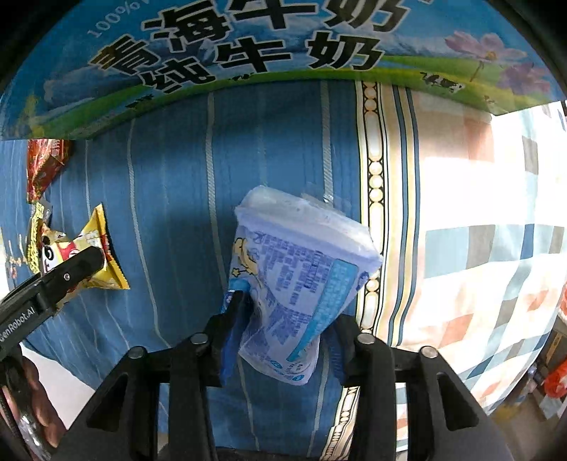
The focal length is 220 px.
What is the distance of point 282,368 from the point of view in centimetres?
10.0

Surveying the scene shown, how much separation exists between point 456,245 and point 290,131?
0.366ft

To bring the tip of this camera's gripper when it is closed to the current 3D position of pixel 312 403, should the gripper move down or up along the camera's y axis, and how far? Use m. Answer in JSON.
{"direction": "down", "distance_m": 0.097}

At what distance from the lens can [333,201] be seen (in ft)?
0.336

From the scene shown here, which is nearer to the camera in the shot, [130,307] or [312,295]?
[312,295]

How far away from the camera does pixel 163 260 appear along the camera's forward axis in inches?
4.83

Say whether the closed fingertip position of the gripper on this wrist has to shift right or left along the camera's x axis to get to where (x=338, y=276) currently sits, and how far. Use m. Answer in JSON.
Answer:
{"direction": "right", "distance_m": 0.019}

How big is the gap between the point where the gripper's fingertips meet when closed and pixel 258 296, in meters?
0.040

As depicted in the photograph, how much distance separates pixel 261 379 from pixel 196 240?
0.111 meters

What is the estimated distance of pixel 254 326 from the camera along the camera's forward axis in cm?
10.0

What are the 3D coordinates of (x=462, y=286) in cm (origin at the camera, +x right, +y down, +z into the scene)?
(11.5, 3.1, 10.2)

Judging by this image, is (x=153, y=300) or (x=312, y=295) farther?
(x=153, y=300)

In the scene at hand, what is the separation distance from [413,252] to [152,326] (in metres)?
0.186

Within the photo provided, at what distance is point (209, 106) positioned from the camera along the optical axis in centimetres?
9.6

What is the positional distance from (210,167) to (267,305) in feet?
0.242

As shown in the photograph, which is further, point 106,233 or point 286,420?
point 286,420

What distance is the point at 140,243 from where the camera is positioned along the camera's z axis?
0.122 metres

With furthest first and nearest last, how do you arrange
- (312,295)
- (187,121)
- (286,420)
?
(286,420), (187,121), (312,295)

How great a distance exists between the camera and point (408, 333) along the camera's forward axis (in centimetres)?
11.5

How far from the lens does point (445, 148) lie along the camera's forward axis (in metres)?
0.086

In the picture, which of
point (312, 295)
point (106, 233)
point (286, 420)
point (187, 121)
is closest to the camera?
point (312, 295)

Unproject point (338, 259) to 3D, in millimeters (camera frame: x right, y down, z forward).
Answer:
(20, 7, 75)

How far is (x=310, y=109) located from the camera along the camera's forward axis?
9.2 centimetres

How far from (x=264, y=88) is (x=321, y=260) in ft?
0.286

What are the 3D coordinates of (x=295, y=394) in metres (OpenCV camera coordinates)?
(0.010, 0.121, 0.139)

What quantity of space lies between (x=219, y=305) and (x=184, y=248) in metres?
0.040

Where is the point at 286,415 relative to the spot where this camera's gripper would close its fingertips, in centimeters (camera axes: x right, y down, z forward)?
(0.2, 11.8, 1.6)
